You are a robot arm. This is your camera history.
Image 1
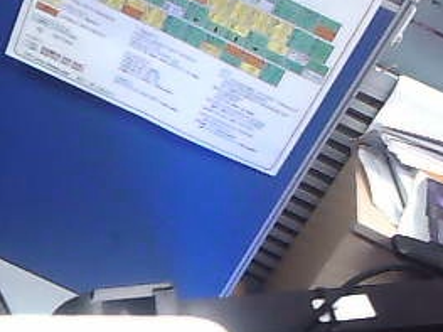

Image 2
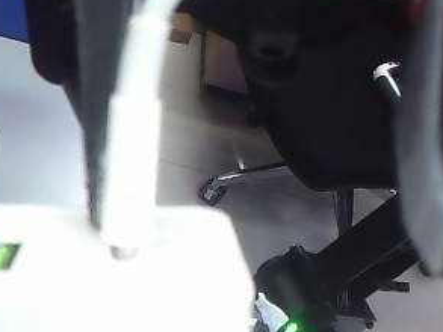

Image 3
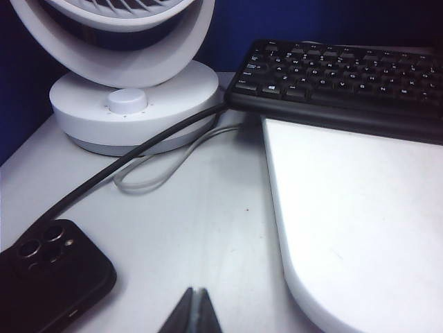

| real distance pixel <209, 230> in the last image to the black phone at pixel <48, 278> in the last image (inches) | 4.7 |
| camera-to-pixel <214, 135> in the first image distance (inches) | 30.0 |
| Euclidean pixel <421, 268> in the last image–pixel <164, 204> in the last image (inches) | 7.9 |
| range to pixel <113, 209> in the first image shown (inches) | 31.9 |
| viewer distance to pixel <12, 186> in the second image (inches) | 25.5 |
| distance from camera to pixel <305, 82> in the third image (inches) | 12.2 |
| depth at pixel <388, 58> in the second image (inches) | 64.6 |
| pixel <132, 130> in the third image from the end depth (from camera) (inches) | 30.3 |
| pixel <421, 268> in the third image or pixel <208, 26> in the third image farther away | pixel <208, 26> in the third image |
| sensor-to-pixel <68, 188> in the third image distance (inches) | 12.1 |
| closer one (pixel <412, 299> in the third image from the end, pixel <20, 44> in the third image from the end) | pixel <412, 299> in the third image from the end |
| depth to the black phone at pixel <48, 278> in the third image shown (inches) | 7.8 |
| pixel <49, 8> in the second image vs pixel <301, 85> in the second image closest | pixel <49, 8> in the second image |
